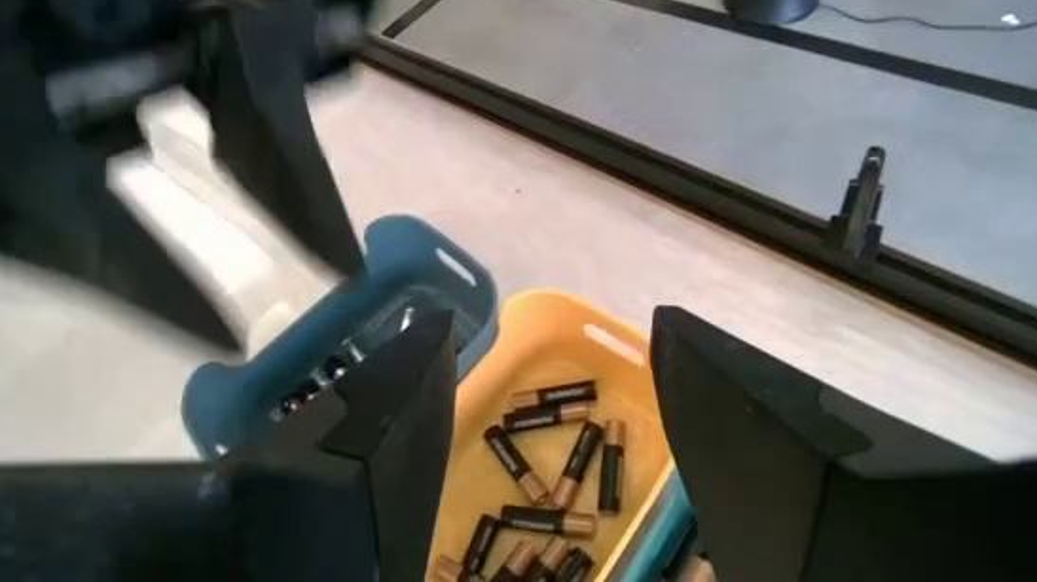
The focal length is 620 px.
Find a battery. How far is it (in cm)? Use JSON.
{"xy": [497, 440], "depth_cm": 30.9}
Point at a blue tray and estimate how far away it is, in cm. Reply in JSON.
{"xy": [421, 272], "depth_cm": 36.4}
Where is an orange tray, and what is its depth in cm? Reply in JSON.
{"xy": [565, 344], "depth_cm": 31.8}
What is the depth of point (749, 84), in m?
1.610
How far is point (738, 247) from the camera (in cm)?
36.0
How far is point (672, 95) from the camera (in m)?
1.642
